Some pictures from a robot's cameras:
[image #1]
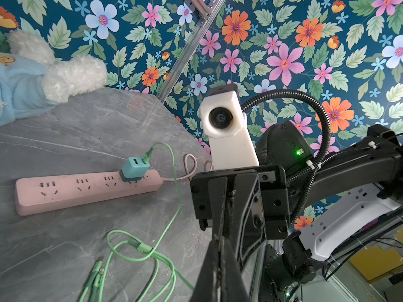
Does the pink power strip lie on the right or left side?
left
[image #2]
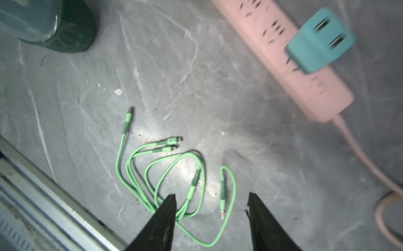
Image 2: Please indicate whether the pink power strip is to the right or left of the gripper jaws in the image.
right
